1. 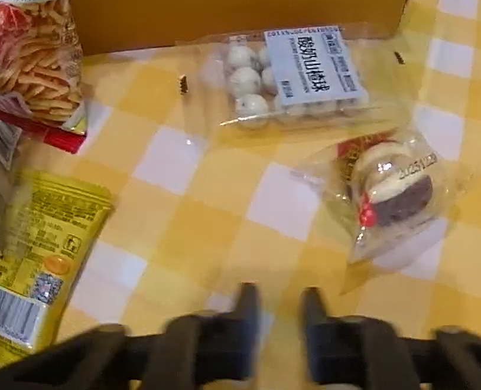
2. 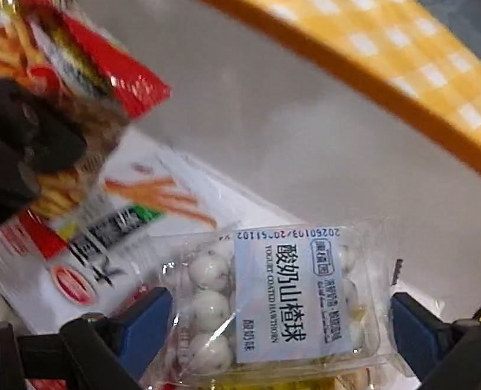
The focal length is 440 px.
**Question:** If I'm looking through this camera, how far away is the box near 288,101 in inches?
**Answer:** From where the picture was taken, the box near 288,101 is about 7.4 inches away.

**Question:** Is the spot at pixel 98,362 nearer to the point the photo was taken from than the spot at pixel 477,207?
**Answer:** yes

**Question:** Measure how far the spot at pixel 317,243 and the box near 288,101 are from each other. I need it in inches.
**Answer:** distance from the spot at pixel 317,243 to the box near 288,101 is roughly 2.9 inches

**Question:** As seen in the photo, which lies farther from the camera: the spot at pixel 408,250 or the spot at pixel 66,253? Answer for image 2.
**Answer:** From the camera's viewpoint, the farther of the spot at pixel 408,250 and the spot at pixel 66,253 is the spot at pixel 408,250.

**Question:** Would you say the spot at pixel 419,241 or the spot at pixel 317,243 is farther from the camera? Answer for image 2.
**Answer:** Of the spot at pixel 419,241 and the spot at pixel 317,243, the more remote from the camera is the spot at pixel 419,241.

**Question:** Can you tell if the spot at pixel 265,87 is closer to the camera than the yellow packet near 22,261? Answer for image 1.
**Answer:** no

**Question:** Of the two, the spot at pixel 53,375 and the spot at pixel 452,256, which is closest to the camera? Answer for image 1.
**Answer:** Comparing the spot at pixel 53,375 with the spot at pixel 452,256, the nearer to the camera is the spot at pixel 53,375.

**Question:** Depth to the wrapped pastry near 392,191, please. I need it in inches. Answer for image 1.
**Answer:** The scene depth at the wrapped pastry near 392,191 is 6.3 inches.

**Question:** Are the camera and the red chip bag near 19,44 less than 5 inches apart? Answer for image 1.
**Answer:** no

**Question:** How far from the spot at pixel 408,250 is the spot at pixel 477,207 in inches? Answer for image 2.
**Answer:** The distance of the spot at pixel 477,207 from the spot at pixel 408,250 is about 2.0 inches.

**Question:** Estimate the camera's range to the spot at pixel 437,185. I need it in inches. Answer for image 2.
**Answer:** The spot at pixel 437,185 sits 7.2 inches from the camera.

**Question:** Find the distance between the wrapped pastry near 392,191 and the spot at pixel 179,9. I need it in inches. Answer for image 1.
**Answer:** The distance separating the wrapped pastry near 392,191 and the spot at pixel 179,9 is roughly 5.5 inches.

